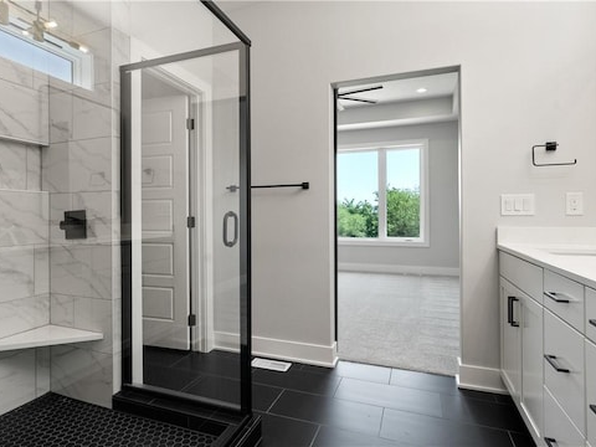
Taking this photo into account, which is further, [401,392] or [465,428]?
[401,392]

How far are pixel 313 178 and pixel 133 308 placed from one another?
4.83 ft

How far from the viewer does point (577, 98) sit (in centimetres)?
214

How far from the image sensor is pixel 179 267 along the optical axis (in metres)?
1.91

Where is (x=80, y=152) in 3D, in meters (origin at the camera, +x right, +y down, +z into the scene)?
(-1.14, -0.37, 1.76)

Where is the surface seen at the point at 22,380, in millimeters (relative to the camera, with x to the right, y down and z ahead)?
(-1447, 825, 1752)

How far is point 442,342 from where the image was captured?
3.05 metres

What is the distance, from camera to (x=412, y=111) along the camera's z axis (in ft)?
18.8

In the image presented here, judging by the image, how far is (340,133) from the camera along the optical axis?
671cm

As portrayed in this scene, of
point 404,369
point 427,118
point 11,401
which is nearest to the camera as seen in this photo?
point 11,401

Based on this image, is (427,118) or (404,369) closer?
(404,369)

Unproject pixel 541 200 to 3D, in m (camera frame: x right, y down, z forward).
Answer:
(1.41, -0.13, 2.19)

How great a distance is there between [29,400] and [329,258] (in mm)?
1948

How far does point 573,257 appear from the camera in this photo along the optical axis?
160cm

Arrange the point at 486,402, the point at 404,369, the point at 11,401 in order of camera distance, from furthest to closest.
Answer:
1. the point at 404,369
2. the point at 486,402
3. the point at 11,401

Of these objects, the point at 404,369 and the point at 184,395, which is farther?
the point at 404,369

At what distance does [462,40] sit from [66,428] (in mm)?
3077

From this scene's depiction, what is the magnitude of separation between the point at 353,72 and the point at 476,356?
202cm

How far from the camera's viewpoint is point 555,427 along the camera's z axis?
1.33 m

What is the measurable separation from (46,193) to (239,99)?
3.74ft

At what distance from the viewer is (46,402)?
1776 millimetres

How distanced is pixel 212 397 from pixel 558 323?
153 cm

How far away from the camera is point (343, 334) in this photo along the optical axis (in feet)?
10.5
